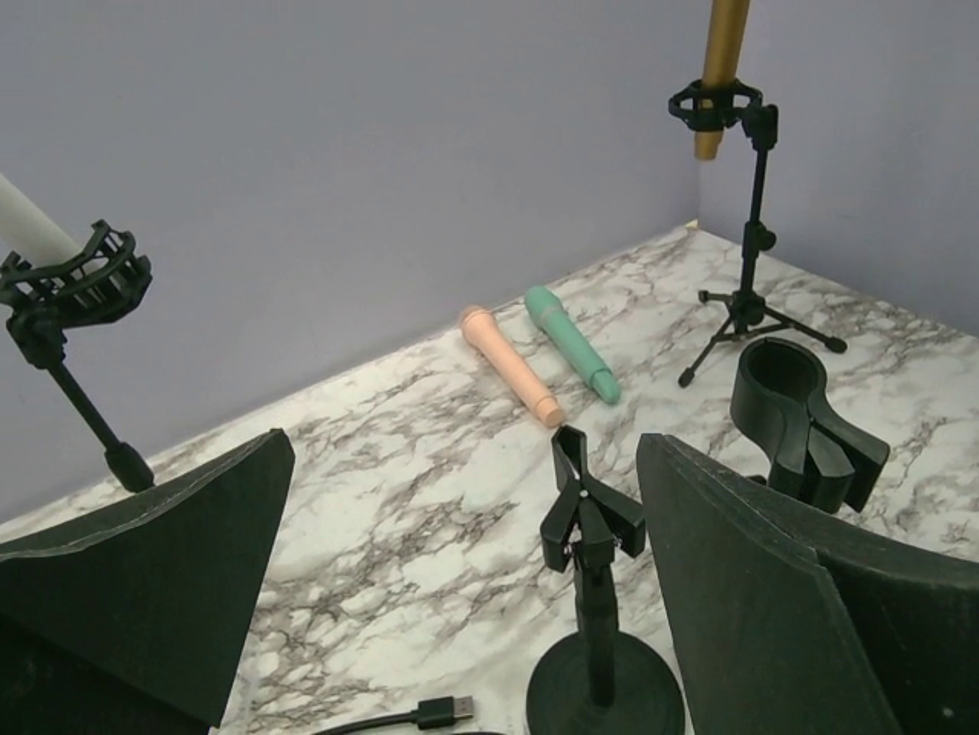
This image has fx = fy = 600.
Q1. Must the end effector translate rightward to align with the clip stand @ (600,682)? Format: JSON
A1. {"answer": true}

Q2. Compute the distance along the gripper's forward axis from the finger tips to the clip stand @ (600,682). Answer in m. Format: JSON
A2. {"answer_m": 0.014}

